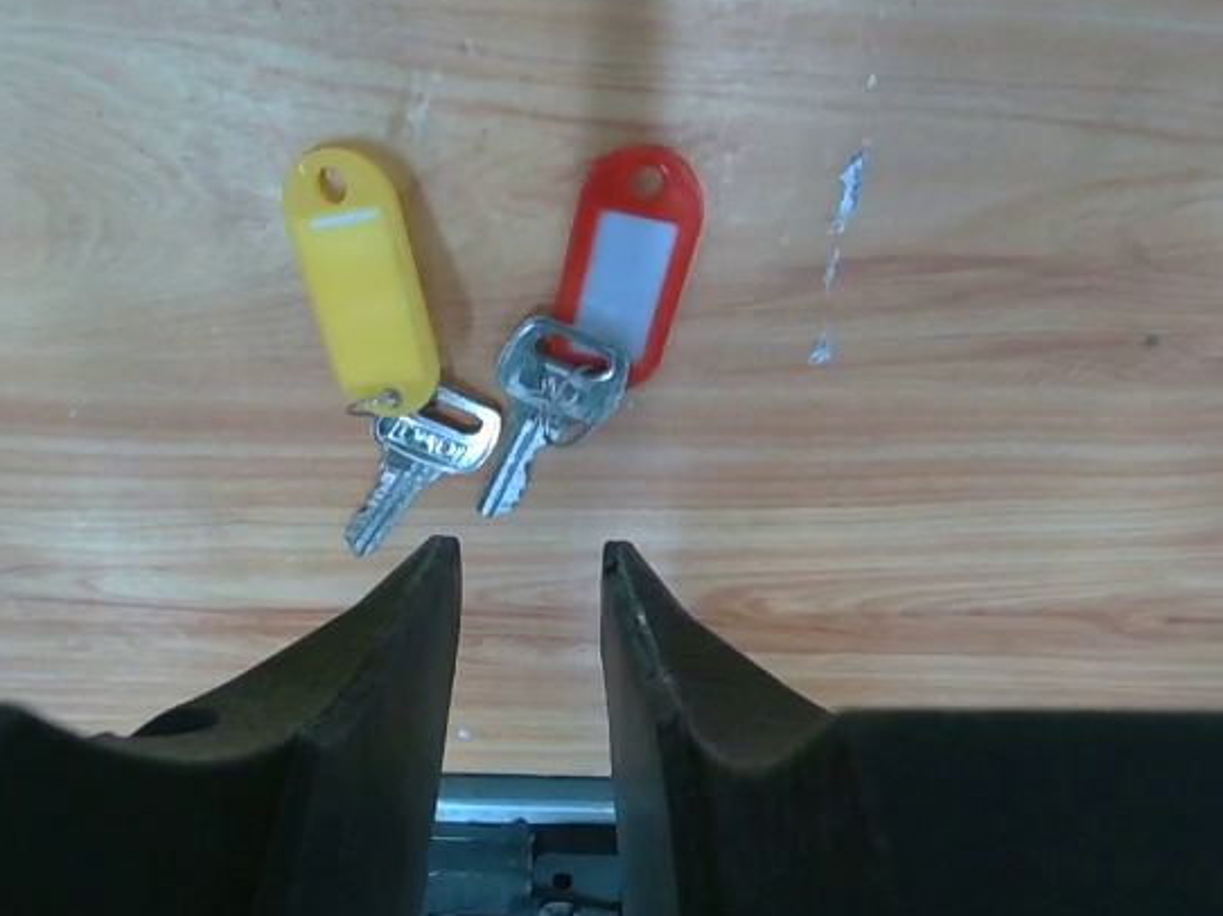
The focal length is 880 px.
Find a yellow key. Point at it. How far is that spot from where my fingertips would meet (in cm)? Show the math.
Where the fingertips would meet: at (527, 563), depth ≈ 14.9 cm
Yellow key: at (339, 199), depth ≈ 15.3 cm
Forward = object depth - fingertip depth = 15.3 - 14.9 = 0.4 cm
Right of the fingertips ≈ -3.3 cm
Down from the fingertips ≈ -6.3 cm
Total distance = sqrt(forward^2 + right^2 + down^2) = sqrt(0.4^2 + (-3.3)^2 + (-6.3)^2) = 7.1 cm
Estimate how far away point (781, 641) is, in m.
0.224
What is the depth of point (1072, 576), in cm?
21.0
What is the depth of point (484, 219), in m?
0.158
